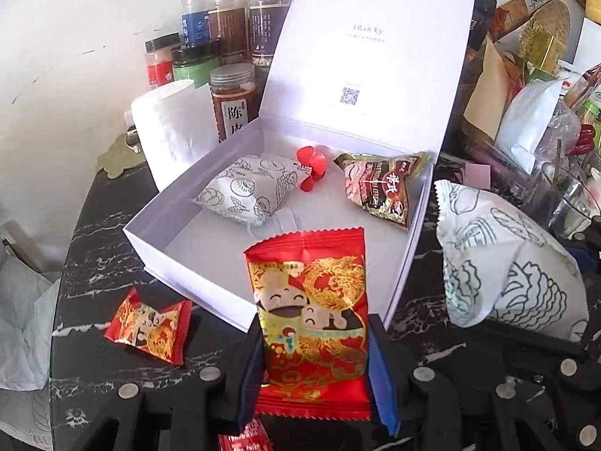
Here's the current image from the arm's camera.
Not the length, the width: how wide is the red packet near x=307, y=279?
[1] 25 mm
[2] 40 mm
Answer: 2
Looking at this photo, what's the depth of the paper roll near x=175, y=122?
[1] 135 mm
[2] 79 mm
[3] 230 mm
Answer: 3
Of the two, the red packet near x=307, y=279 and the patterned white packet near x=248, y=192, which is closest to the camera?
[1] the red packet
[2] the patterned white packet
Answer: 1
